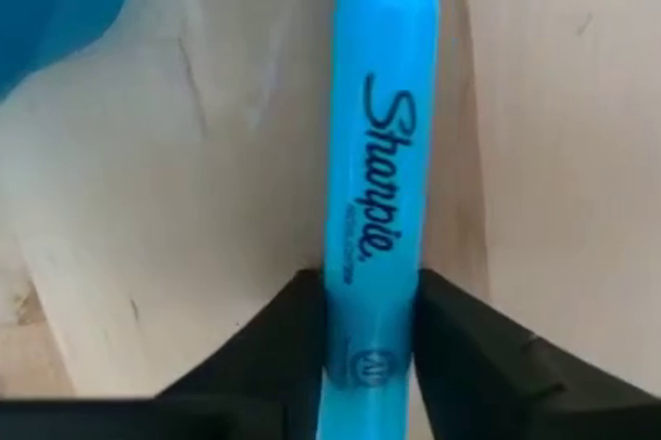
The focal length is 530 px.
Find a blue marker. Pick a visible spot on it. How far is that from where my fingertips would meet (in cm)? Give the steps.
Where the fingertips would meet: at (370, 299), depth ~ 11.0 cm
Blue marker: at (382, 187), depth ~ 8.7 cm
Forward = object depth - fingertip depth = 8.7 - 11.0 = -2.3 cm
Right of the fingertips ~ 0.0 cm
Down from the fingertips ~ -2.2 cm
Total distance = sqrt(forward**2 + right**2 + down**2) = sqrt((-2.3)**2 + 0.0**2 + (-2.2)**2) = 3.2 cm
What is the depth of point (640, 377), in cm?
11.7
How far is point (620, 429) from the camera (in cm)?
4.3
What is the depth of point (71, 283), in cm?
10.2
